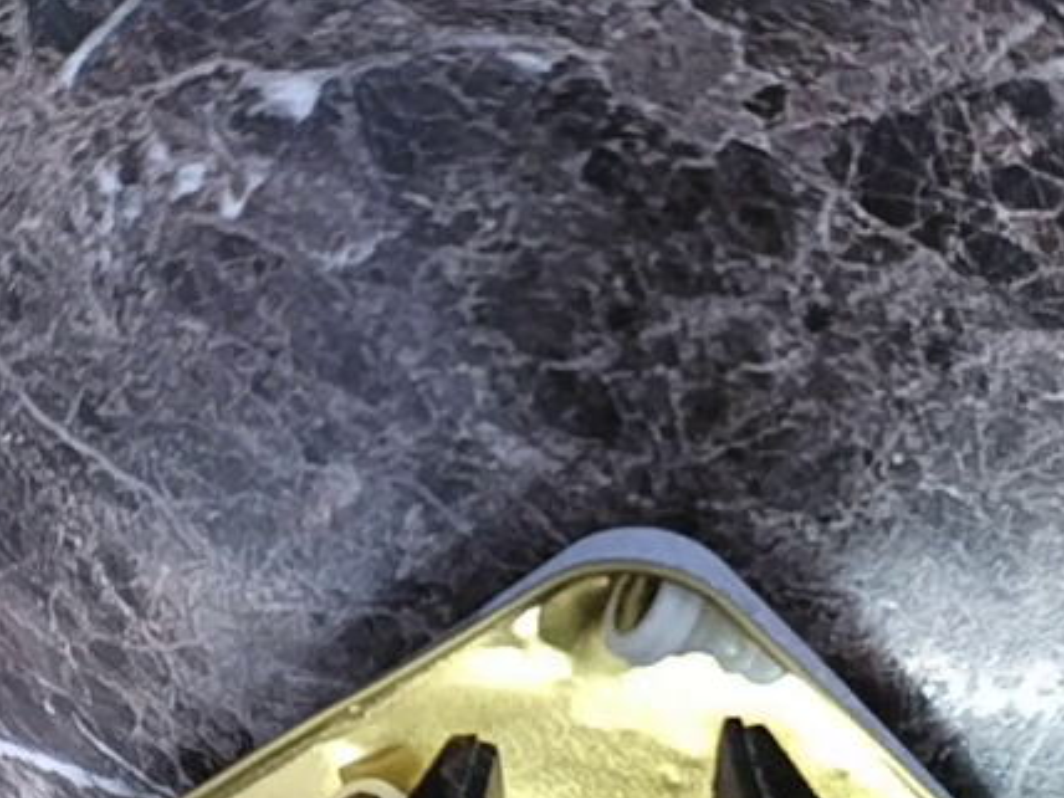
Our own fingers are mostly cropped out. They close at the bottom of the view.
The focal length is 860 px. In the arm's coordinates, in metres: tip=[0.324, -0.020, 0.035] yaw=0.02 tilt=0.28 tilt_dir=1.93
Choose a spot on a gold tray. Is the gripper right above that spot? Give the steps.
Gold tray: pixel (602, 739)
Spot straight below the gripper: (621, 687)
Gap right in the picture ≈ -0.003 m
Gap up in the picture ≈ -0.011 m
Picture right, in the arm's axes = (cos(yaw), sin(yaw)) = (cos(0.02), sin(0.02)) = (1.000, 0.020)
Picture up, in the arm's axes = (-sin(yaw), cos(yaw)) = (-0.020, 1.000)
Move = gap right × picture right + gap up × picture up = -0.003 × (1.000, 0.020) + (-0.011) × (-0.020, 1.000) = (-0.003, -0.011) m
New position = tip + move = (0.324, -0.020) + (-0.003, -0.011) = (0.321, -0.031) m
Distance to move = √((-0.003)² + (-0.011)²) = 0.011 m
Lined up (within 0.02 m)? 0.011 < 0.02, so yes
